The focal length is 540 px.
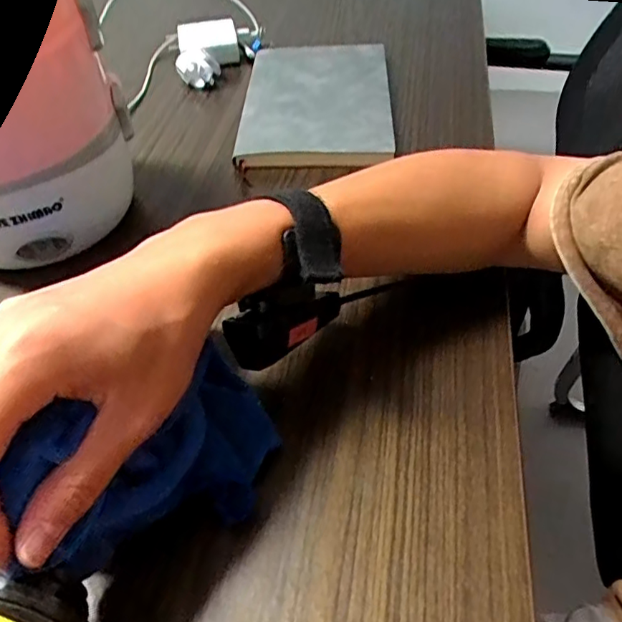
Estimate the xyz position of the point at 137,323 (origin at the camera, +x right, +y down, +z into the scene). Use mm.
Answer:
(-70, 5, 218)

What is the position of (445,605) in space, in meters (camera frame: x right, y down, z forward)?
(0.064, 0.140, 0.257)

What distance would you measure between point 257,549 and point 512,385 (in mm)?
178

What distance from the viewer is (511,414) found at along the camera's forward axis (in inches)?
12.65

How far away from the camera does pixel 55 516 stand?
0.201 metres

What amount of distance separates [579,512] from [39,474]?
1321 millimetres

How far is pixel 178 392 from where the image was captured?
0.242 m

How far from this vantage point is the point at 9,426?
0.188m

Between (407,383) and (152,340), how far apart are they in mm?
175

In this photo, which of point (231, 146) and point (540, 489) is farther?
point (540, 489)

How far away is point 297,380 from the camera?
1.112ft

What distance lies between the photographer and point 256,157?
0.481 meters

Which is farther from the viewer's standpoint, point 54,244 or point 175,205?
point 175,205

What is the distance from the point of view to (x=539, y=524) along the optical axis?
4.161 ft

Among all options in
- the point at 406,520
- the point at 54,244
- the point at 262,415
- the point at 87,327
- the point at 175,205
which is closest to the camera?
the point at 87,327

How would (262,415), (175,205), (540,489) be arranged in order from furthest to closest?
(540,489) → (175,205) → (262,415)

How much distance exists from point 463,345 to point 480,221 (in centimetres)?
8.2

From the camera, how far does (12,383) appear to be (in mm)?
187

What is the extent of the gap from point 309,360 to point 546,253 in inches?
6.37

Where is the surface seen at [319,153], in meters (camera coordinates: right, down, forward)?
(0.008, -0.138, 0.473)

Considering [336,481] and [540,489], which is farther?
[540,489]

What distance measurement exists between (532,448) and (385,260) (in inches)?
42.05

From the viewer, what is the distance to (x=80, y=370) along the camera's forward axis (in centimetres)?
20.1
